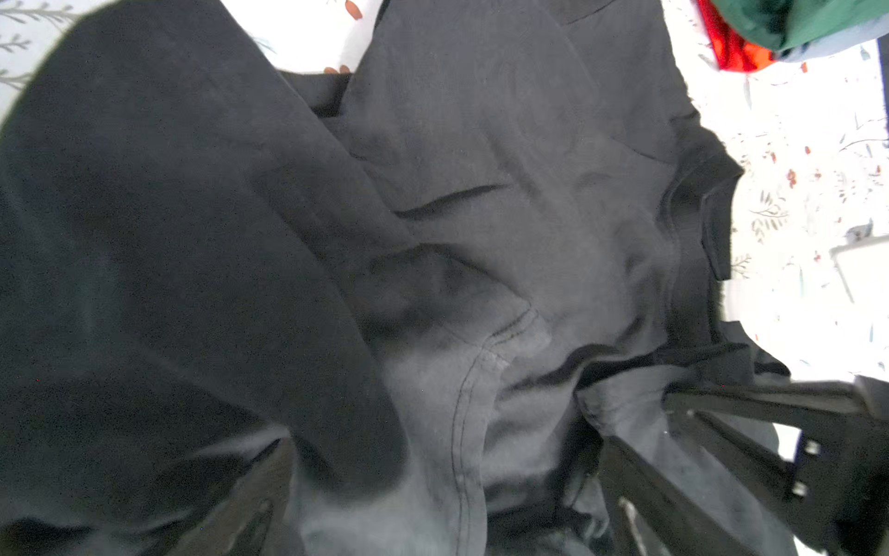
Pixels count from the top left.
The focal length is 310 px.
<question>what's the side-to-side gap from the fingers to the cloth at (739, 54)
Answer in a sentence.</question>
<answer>The lateral offset of the cloth at (739, 54) from the gripper fingertips is 9.0 in right.</answer>
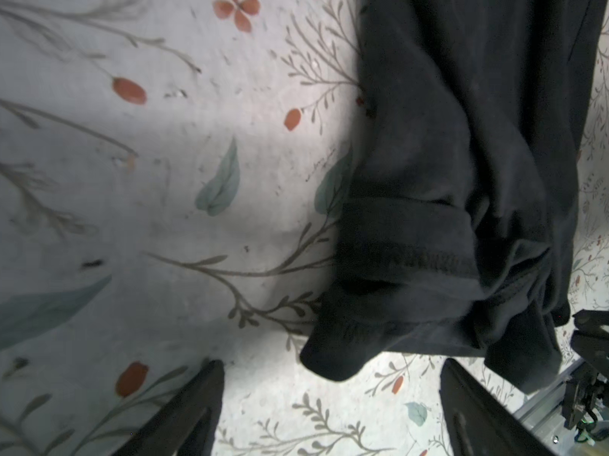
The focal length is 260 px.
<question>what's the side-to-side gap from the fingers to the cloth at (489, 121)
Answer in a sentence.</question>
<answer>The lateral offset of the cloth at (489, 121) from the gripper fingertips is 2.8 in right.</answer>
